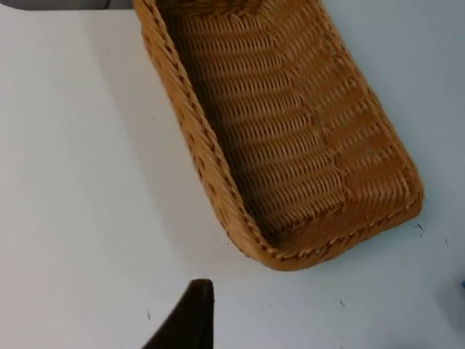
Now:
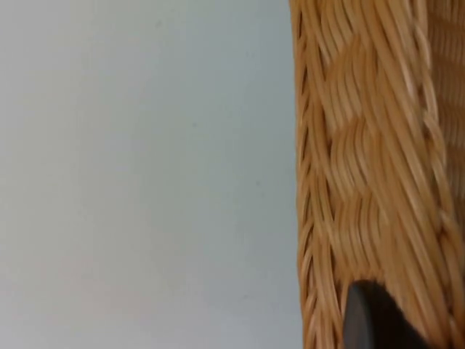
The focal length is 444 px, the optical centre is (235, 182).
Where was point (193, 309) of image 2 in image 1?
[200, 256]
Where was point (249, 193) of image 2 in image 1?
hidden
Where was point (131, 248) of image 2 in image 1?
[138, 220]
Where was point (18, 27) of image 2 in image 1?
[5, 79]
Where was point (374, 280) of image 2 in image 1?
moved
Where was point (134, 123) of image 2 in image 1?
[113, 128]
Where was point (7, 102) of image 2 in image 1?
[13, 134]
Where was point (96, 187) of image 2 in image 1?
[98, 181]
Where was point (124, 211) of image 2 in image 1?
[125, 194]
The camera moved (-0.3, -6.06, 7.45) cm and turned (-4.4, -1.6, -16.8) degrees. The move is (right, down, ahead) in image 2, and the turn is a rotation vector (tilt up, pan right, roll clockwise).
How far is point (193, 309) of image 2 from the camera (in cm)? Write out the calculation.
Same point in image 1: (200, 256)
Lens distortion: small
Corrected for the turn = (200, 256) rotated by (4.4, 1.6, 16.8) degrees = (198, 210)
Parallax in y = 210 - 309 = -99 px
Pixels from centre = 210 - 182 = 28 px
Depth = (focal length × move down - pixels from centre × move ahead) / parallax = (444 × (-6.06) - 28 × 7.45) / (-99) = (-2690.64 - 208.6) / (-99) = -2899.24 / (-99) = 29.3 cm
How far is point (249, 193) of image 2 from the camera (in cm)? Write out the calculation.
Same point in image 1: hidden, so can't triangulate
Estimated depth ≈ 33.9 cm
